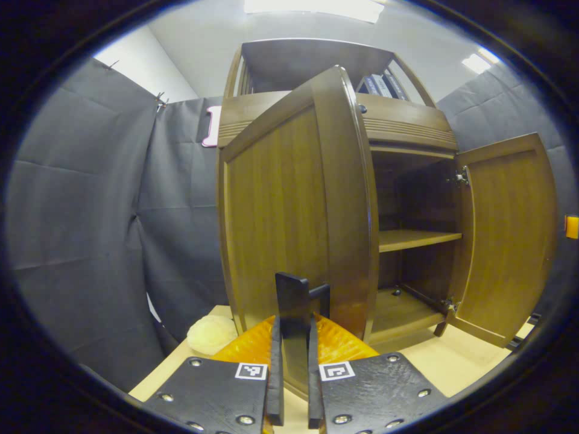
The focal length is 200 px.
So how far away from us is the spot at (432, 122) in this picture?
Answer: I'd say 32.5 centimeters.
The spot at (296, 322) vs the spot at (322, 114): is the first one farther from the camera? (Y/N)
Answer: N
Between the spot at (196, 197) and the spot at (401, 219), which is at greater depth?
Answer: I'd go with the spot at (196, 197).
